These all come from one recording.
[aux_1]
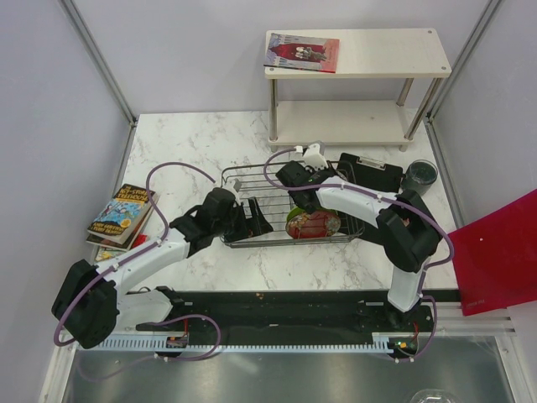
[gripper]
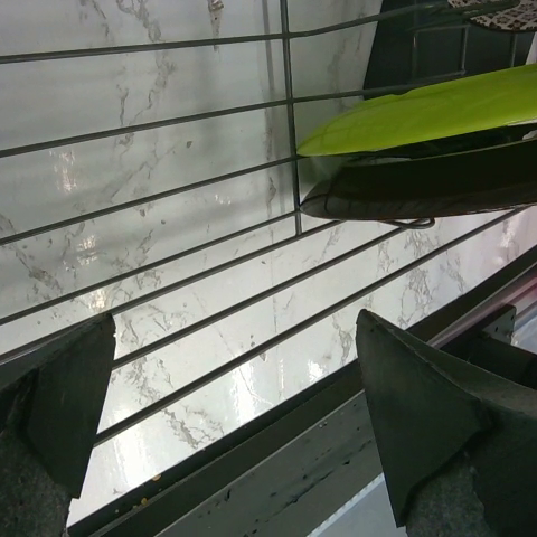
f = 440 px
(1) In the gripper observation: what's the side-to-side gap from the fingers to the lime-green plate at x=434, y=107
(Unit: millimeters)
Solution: The lateral offset of the lime-green plate at x=434, y=107 from the gripper fingertips is 79 mm right.
